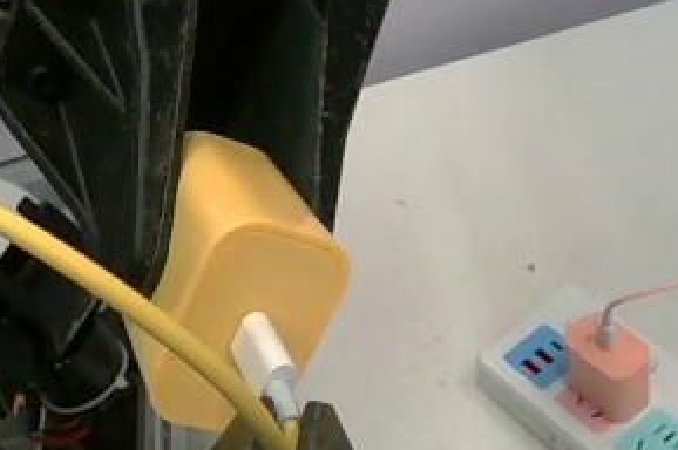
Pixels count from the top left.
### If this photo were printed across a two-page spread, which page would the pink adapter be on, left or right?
Right

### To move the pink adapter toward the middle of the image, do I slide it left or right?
Left

